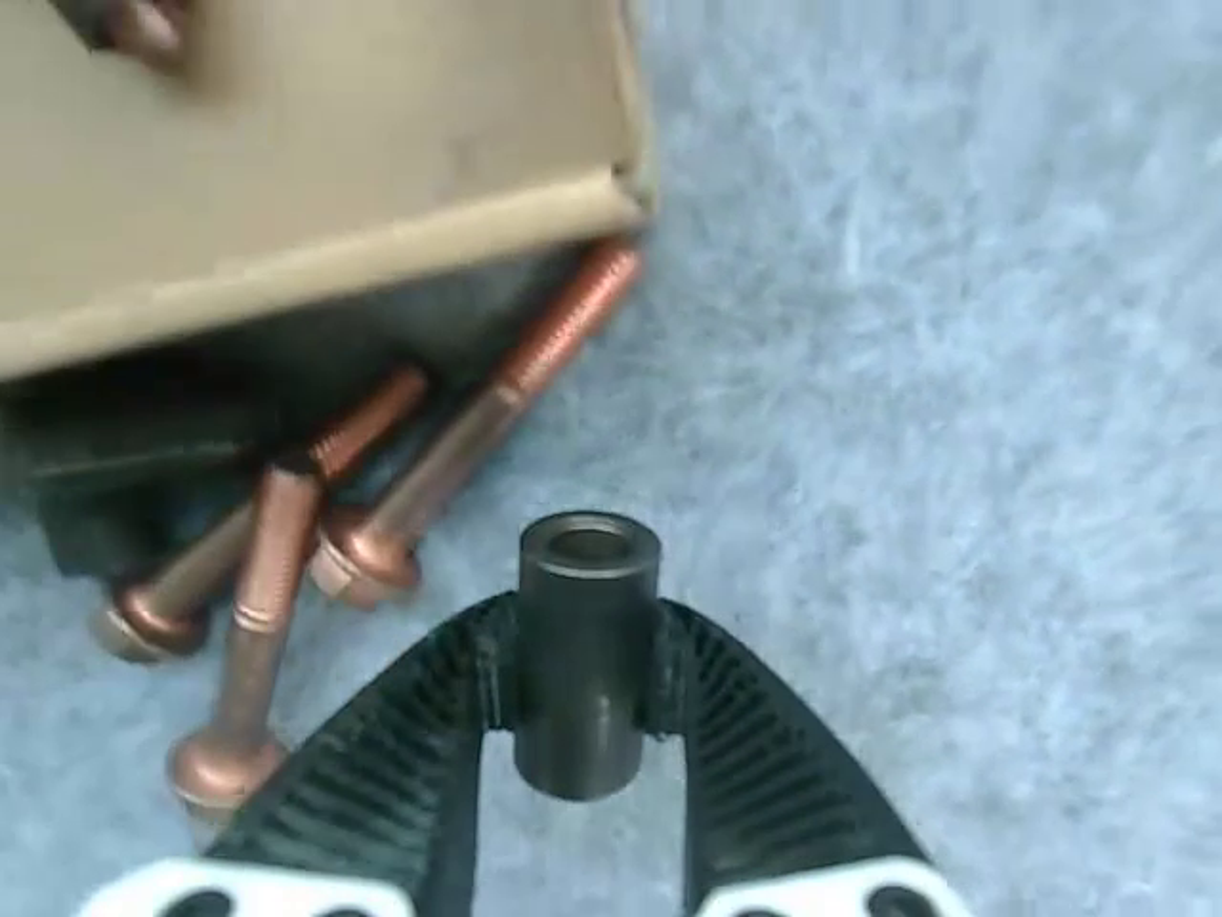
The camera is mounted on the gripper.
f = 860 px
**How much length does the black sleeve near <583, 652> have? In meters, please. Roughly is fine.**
Approx. 0.04 meters

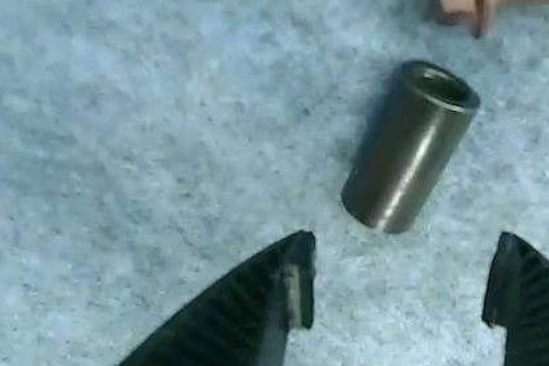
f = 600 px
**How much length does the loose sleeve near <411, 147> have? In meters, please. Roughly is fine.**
Approx. 0.04 meters

